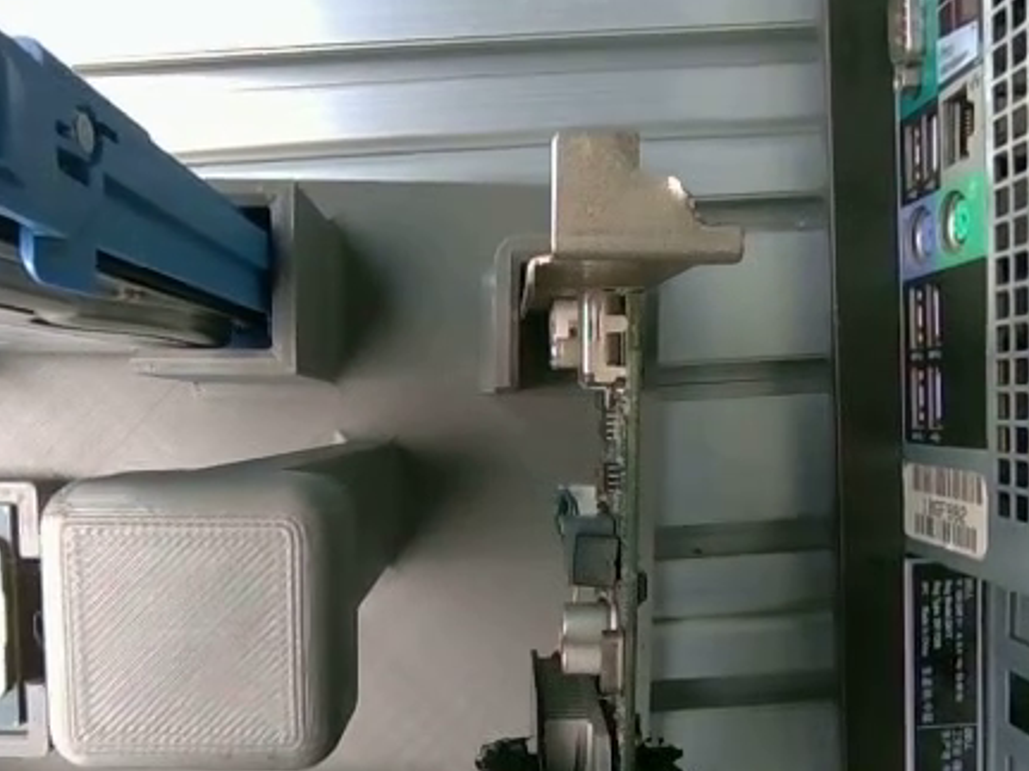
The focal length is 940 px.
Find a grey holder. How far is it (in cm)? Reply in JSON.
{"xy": [204, 590], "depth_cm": 8.9}
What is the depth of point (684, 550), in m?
0.238
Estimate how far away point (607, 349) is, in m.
0.143
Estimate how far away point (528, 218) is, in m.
0.223
